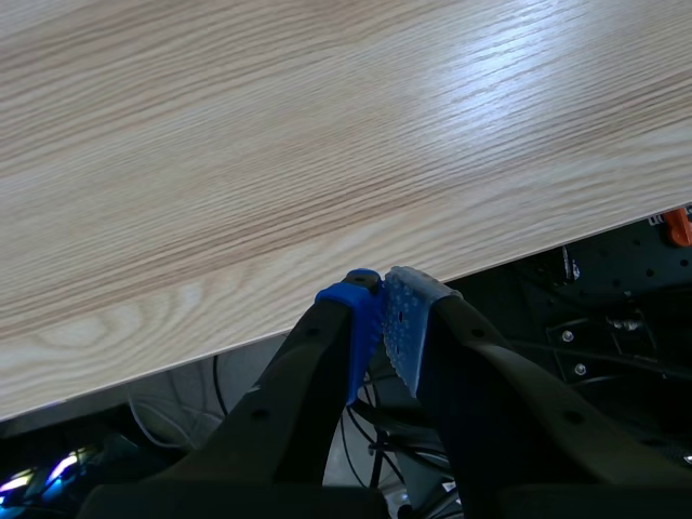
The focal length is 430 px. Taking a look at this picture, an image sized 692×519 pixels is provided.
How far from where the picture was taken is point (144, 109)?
21.4 cm

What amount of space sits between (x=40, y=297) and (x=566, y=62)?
273 millimetres

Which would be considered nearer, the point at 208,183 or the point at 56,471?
the point at 208,183

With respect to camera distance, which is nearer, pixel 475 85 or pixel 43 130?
pixel 475 85

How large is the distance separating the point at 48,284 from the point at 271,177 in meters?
0.12

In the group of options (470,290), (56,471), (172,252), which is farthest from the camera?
(56,471)

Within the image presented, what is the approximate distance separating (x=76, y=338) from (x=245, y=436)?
0.603 ft

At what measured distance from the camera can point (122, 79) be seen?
0.22m

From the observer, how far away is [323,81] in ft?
0.67

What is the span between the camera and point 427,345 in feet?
0.34

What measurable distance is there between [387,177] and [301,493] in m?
0.16

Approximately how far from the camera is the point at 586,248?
0.38m

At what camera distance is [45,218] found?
214 mm

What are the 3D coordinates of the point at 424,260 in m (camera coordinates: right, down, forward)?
(0.033, -0.004, 0.186)

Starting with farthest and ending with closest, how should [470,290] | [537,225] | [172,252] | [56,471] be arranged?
1. [56,471]
2. [470,290]
3. [172,252]
4. [537,225]

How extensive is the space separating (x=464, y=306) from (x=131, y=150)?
191 millimetres

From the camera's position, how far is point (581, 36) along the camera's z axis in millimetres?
189

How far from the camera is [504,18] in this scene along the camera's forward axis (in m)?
0.20

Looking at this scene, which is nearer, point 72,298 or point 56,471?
point 72,298

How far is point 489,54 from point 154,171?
0.17m

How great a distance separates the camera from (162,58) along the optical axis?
0.22 metres

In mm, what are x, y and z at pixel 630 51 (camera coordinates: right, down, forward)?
(124, -96, 185)

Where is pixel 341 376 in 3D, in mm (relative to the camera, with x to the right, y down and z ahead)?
(-2, 25, 100)
